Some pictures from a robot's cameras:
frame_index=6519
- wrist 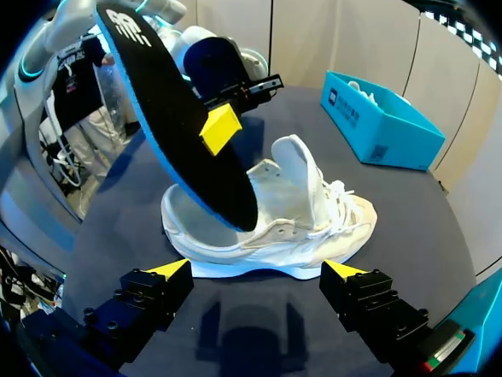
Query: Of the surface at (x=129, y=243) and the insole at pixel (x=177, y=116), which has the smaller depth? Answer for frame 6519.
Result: insole at pixel (x=177, y=116)
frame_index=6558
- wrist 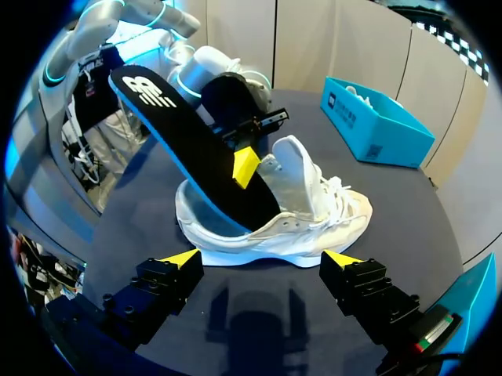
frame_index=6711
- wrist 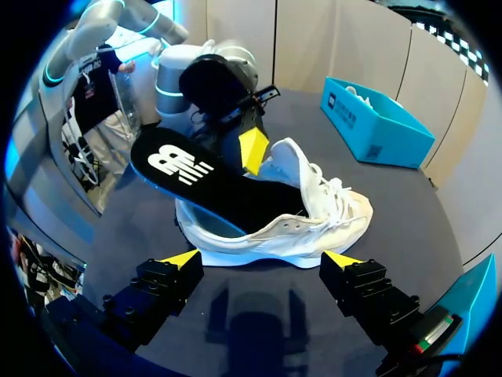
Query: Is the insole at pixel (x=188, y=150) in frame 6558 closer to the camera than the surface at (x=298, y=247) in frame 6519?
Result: yes
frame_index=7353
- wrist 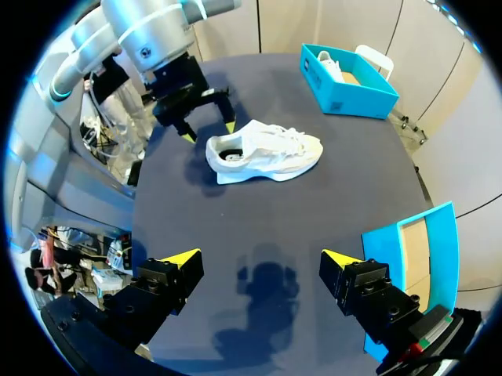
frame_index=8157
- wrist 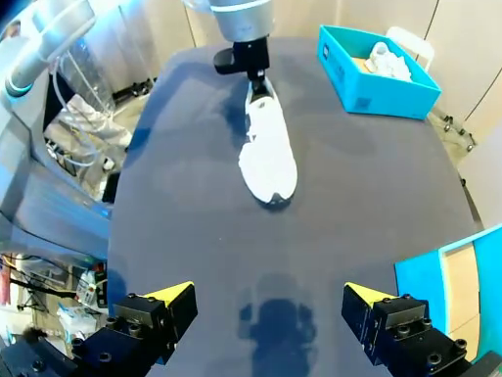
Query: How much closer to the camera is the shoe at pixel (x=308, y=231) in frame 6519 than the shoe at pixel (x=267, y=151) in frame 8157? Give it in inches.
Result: 8.4
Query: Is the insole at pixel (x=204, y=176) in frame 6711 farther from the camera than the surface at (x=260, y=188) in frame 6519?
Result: no
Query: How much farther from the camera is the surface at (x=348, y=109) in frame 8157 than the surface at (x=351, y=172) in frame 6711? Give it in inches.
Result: 5.6
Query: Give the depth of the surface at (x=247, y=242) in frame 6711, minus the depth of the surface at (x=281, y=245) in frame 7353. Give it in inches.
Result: -8.0
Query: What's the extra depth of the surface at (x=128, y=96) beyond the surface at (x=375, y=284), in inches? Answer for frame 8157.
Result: 70.7
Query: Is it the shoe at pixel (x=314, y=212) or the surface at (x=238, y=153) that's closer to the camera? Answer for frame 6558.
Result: shoe at pixel (x=314, y=212)
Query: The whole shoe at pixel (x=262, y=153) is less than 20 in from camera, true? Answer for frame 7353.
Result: yes
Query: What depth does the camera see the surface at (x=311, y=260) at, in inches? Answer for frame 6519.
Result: 7.4
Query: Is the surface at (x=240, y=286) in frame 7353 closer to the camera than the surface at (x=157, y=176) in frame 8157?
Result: yes
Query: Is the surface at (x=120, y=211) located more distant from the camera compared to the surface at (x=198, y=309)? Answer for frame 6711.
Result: yes
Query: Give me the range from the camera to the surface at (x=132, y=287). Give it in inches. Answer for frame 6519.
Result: 2.6
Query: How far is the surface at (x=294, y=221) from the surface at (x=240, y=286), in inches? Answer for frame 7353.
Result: 7.8
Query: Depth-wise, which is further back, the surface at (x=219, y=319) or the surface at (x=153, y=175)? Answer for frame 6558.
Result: surface at (x=153, y=175)
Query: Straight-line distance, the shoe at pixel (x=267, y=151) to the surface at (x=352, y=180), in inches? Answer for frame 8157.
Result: 7.8
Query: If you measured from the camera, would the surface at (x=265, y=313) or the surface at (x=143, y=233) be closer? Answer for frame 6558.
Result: surface at (x=265, y=313)
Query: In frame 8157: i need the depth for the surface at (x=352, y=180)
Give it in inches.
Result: 16.2
